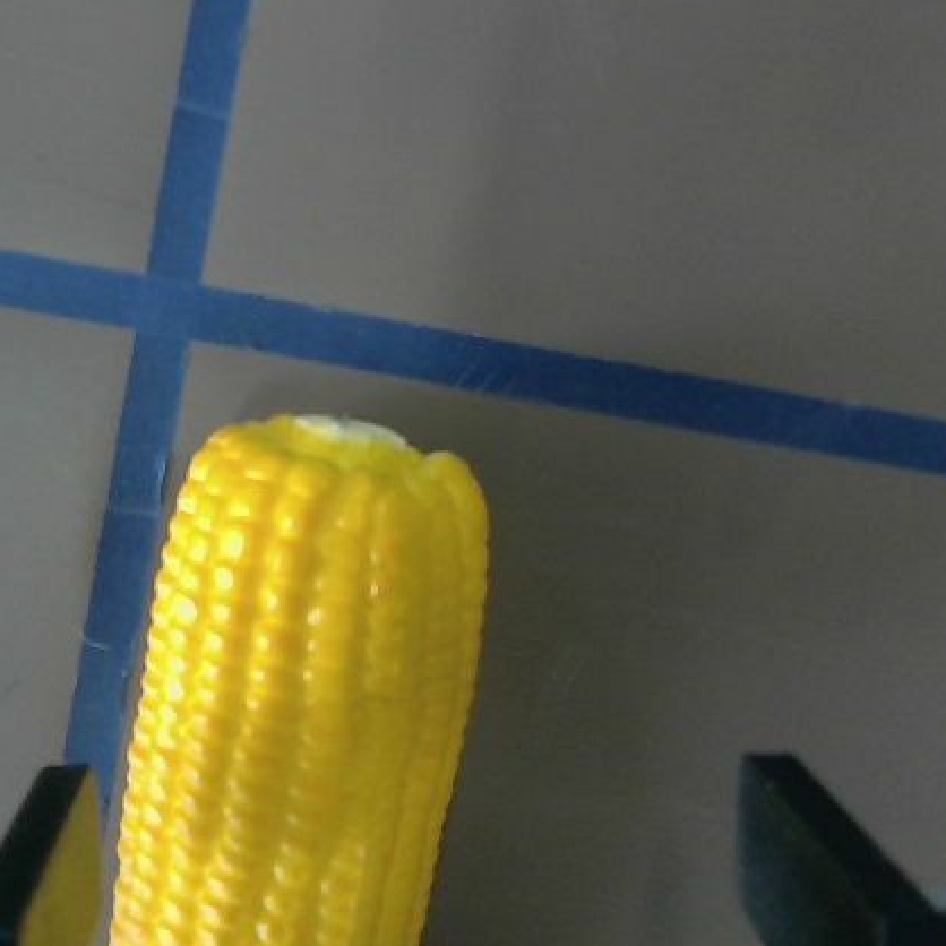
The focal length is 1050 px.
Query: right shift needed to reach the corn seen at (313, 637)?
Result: no
